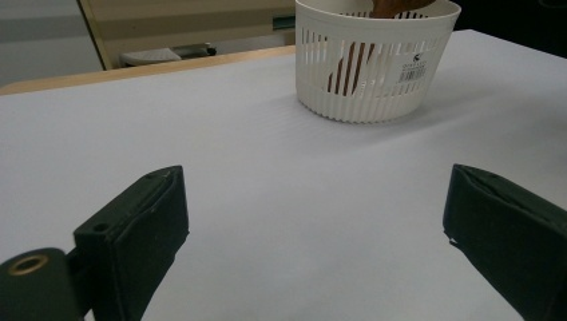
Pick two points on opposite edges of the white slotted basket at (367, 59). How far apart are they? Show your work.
Physical span ≈ 13.5 cm
Edge pixels: (296, 61), (437, 61)
Span in pixels = 437 - 296 = 141 px
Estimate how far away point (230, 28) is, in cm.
141.1
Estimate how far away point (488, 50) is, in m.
0.488
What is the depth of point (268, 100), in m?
0.331
